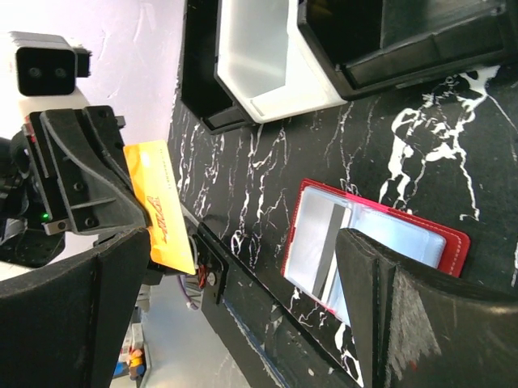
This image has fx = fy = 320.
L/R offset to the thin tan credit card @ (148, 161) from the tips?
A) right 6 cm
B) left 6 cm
B
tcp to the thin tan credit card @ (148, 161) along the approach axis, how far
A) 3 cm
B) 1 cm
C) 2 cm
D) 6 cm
D
